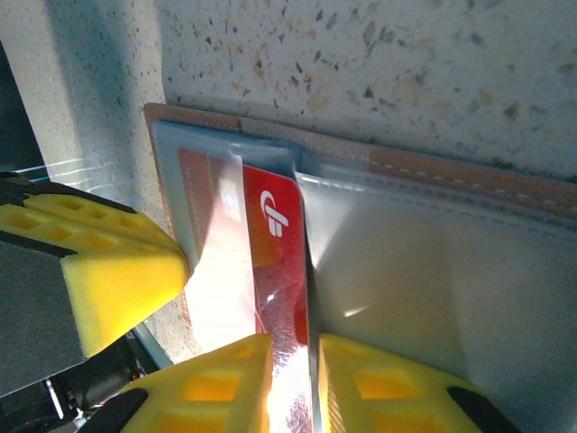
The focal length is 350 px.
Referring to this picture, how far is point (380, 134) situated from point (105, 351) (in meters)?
0.384

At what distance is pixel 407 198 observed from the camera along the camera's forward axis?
0.063 meters

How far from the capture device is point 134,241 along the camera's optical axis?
0.408 ft

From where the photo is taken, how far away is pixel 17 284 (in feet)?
0.334

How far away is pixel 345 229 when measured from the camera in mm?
74

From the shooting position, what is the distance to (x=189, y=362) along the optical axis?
73 millimetres

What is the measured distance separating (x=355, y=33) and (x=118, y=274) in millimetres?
97

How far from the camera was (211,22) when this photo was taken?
94 millimetres

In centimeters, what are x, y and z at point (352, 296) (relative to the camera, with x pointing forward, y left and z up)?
(7.9, -1.4, -1.7)

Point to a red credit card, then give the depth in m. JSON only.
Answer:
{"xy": [275, 221], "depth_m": 0.085}

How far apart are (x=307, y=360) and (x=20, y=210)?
107 mm

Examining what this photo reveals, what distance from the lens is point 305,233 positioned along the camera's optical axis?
82 millimetres

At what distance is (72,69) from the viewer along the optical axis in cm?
21.6

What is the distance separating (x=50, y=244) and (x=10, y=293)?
17 mm

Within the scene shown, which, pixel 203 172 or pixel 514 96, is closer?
pixel 514 96

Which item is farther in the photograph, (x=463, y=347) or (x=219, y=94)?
(x=219, y=94)

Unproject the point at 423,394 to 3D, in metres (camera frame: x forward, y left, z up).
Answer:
(0.061, -0.023, -0.030)
